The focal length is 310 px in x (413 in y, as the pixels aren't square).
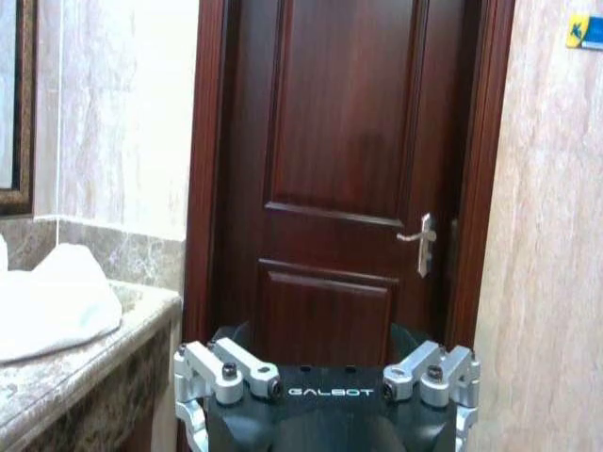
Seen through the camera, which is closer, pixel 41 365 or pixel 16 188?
pixel 41 365

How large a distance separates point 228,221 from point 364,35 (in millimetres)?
540

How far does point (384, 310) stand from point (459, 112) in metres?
0.455

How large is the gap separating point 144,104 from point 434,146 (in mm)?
783

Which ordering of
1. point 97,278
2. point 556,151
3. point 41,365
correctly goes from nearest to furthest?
point 41,365, point 97,278, point 556,151

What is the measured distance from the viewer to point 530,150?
2.502ft

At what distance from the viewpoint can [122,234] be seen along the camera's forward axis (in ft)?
2.588

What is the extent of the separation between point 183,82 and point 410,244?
0.693m

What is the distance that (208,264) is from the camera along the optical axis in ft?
2.584

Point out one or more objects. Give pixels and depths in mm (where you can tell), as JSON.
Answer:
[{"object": "white towel", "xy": [52, 301], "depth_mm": 524}, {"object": "dark red wooden door", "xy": [343, 178], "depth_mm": 866}, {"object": "metal handle", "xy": [422, 241], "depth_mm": 852}, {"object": "marble worktop", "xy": [85, 372], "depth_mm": 463}, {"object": "framed mirror", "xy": [14, 104]}]

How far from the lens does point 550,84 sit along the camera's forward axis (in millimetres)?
754

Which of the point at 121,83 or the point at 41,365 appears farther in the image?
the point at 121,83

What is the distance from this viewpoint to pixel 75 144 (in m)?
0.798

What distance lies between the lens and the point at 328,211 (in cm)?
87.2

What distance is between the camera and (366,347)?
2.907 ft

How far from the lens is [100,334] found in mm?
550

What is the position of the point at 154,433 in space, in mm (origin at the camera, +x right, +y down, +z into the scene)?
(-407, 412, 816)

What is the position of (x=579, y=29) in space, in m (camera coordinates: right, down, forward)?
(0.669, -0.365, 0.746)
